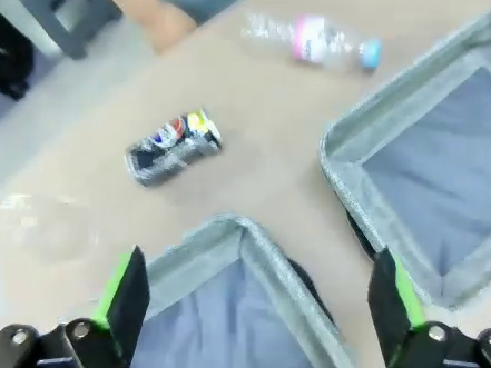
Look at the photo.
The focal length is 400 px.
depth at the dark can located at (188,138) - 48.8 cm
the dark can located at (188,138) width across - 5.9 cm
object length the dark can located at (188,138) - 11.9 cm
